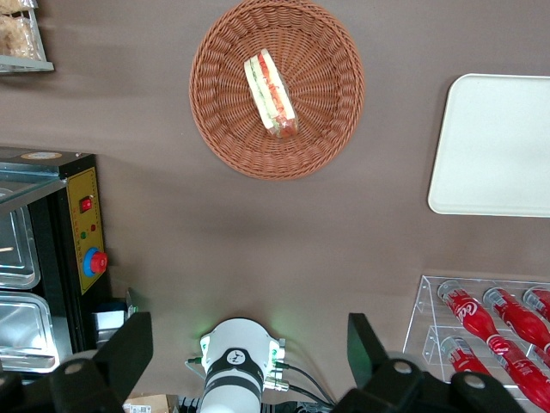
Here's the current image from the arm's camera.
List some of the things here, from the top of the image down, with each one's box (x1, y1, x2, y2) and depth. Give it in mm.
1. brown wicker basket: [190, 0, 364, 180], 574 mm
2. gray metal rack: [0, 9, 54, 74], 534 mm
3. wrapped sandwich: [244, 49, 298, 138], 498 mm
4. white rectangular tray: [428, 74, 550, 217], 641 mm
5. black yellow oven: [0, 147, 111, 379], 580 mm
6. silver metal tray: [0, 206, 40, 290], 605 mm
7. clear plastic bin: [403, 276, 550, 413], 778 mm
8. red soda bottle: [437, 280, 508, 354], 635 mm
9. red soda bottle: [483, 287, 550, 354], 632 mm
10. silver metal tray: [0, 293, 59, 373], 671 mm
11. red soda bottle: [440, 336, 491, 375], 659 mm
12. red soda bottle: [496, 341, 550, 413], 525 mm

